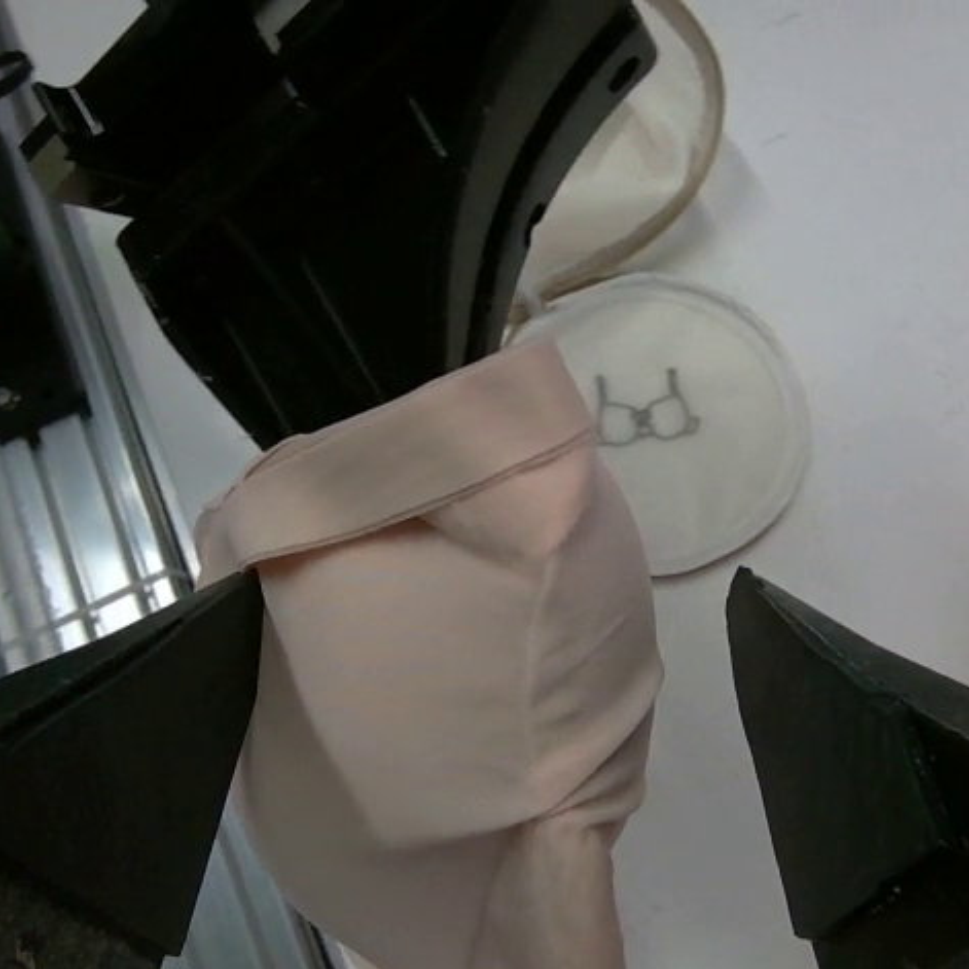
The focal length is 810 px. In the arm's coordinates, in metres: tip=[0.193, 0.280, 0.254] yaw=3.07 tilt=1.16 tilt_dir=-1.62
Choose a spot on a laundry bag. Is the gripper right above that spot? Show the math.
Laundry bag: pixel (642, 196)
Going straight down, the gripper lands at: (495, 589)
Gap right in the picture ≈ 0.053 m
Gap up in the picture ≈ 0.229 m
Picture right, in the arm's axes = (cos(yaw), sin(yaw)) = (cos(3.07), sin(3.07)) = (-0.997, 0.072)
Picture up, in the arm's axes = (-sin(yaw), cos(yaw)) = (-0.072, -0.997)
Move = gap right × picture right + gap up × picture up = 0.053 × (-0.997, 0.072) + 0.229 × (-0.072, -0.997) = (-0.069, -0.224) m
Target = tip + move = (0.193, 0.280) + (-0.069, -0.224) = (0.124, 0.056) m
Length of the move = √((-0.069)² + (-0.224)²) = 0.234 m
Lined up (within 0.02 m)? 0.234 ≥ 0.02, so no
